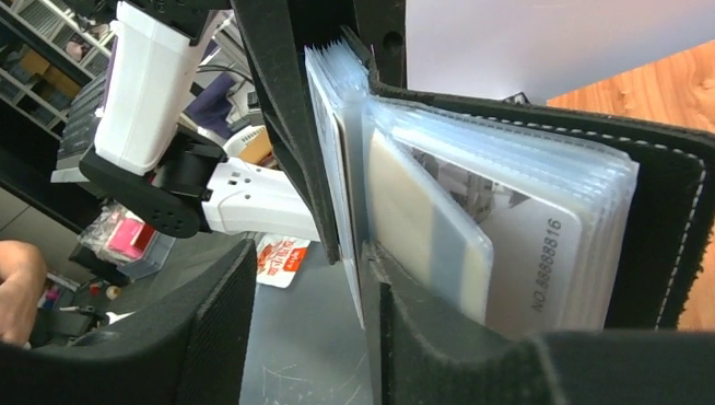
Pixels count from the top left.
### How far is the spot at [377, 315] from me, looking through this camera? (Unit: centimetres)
It's roughly 10.4cm from the lens.

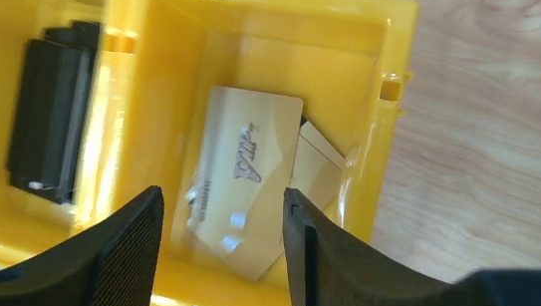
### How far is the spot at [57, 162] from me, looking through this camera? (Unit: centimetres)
It's roughly 25.9cm from the lens.

